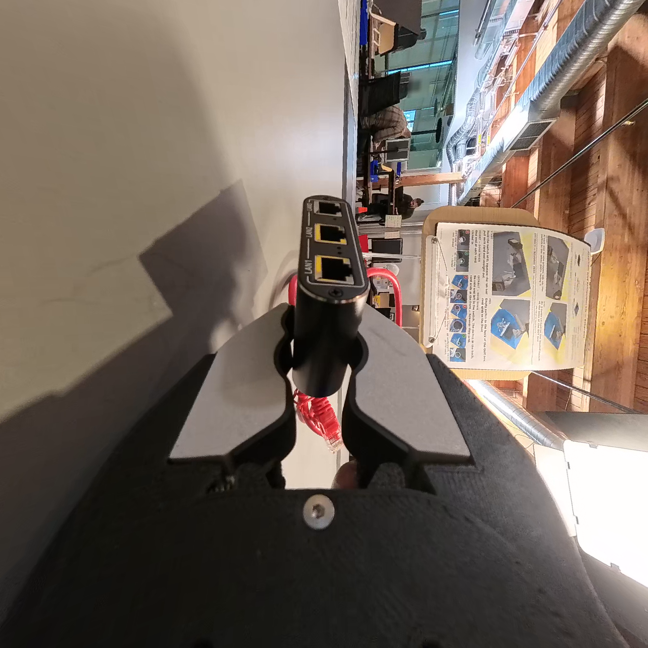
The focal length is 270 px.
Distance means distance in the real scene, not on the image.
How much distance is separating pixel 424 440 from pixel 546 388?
5142mm

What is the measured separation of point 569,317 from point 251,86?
72.5cm

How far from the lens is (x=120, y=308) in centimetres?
7.5

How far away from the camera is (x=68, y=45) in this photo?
6.1 centimetres

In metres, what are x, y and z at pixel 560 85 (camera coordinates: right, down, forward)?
(2.507, -2.535, 2.887)

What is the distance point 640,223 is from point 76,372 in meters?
4.226

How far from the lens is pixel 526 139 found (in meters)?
3.628

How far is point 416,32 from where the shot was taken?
213.2 centimetres

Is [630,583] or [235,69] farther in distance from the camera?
[630,583]

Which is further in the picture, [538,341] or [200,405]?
[538,341]

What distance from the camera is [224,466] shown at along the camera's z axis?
62 millimetres

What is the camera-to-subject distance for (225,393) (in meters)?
0.079

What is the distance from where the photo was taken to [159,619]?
0.038m

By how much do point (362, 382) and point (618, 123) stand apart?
152.10 inches

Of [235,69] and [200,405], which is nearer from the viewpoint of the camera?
[200,405]

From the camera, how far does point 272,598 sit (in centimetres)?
4.0

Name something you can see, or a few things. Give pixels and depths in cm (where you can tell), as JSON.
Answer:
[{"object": "red cord", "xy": [321, 419]}, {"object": "board", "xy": [505, 298], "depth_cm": 53.1}, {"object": "switch", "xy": [327, 291], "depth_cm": 7.9}]

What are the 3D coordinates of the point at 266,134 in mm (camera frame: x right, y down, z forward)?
(-34, -112, 161)
